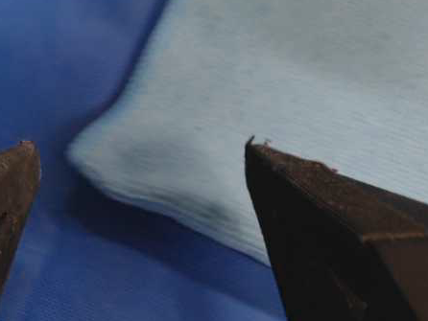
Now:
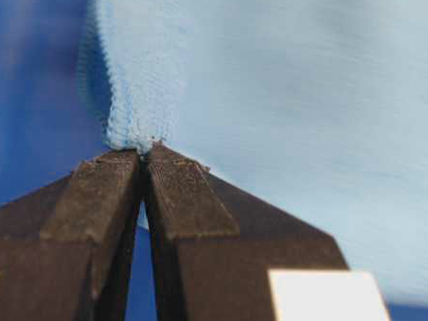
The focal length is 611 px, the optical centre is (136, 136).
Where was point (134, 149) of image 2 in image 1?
moved
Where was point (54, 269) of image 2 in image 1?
on the gripper
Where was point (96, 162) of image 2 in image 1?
on the gripper
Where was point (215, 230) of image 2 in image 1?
on the gripper
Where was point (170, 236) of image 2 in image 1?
on the gripper
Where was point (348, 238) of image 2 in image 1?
out of view
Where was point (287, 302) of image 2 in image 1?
on the gripper
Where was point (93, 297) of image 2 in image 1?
on the gripper
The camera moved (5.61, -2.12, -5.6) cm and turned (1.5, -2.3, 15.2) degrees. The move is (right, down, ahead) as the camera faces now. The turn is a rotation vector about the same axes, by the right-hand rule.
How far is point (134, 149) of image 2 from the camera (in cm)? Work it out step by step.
Match in image 1: it moved, so can't triangulate
Estimated depth ≈ 15.1 cm
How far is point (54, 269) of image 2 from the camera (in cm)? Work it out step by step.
Match in image 1: it moves with the camera, so can't triangulate
Estimated depth ≈ 8.8 cm
